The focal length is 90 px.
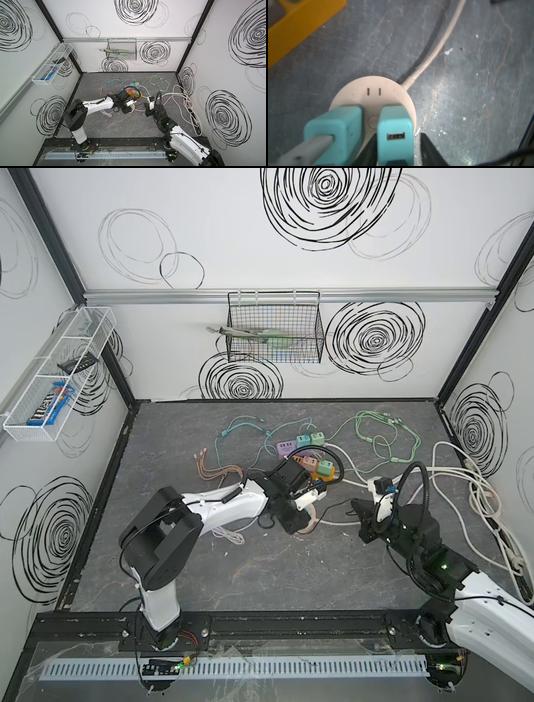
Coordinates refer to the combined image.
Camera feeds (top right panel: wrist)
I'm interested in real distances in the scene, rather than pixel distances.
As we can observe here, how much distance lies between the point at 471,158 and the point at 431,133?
81mm

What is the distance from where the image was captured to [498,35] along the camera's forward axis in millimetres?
154

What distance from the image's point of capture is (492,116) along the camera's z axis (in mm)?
155

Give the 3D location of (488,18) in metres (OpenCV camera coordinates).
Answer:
(0.144, -0.102, 0.152)

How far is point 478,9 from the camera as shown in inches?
5.89

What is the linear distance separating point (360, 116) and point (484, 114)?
188 mm

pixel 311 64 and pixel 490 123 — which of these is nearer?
pixel 311 64

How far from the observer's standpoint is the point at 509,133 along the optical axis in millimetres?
158

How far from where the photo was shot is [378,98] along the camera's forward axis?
4.03 inches

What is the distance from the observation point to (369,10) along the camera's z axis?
0.132 m

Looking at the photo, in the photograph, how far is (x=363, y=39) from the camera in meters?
0.132

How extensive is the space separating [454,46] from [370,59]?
130mm

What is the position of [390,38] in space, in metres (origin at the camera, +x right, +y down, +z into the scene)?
(-0.015, -0.063, 0.136)

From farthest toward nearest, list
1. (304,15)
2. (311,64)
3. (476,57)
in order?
(476,57)
(311,64)
(304,15)

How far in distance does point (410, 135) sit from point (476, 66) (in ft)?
0.514

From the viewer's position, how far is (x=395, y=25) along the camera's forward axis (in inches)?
5.37

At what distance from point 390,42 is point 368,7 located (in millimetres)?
56

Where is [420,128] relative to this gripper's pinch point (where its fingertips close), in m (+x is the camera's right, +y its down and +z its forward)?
(0.031, 0.012, 0.048)

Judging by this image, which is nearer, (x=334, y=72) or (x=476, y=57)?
(x=334, y=72)

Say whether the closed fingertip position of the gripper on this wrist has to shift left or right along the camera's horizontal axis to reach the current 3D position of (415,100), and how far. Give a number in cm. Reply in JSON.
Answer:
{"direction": "right", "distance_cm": 2.5}

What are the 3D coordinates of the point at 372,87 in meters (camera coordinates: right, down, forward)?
(-0.031, 0.003, 0.102)

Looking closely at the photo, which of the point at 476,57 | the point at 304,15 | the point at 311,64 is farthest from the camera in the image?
the point at 476,57

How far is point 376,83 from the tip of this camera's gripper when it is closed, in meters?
0.059

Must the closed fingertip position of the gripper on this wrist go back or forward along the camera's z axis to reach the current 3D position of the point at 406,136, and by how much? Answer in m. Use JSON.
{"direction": "back", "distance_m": 0.029}

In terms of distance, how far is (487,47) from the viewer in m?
0.152

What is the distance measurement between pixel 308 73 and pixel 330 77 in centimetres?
2.8
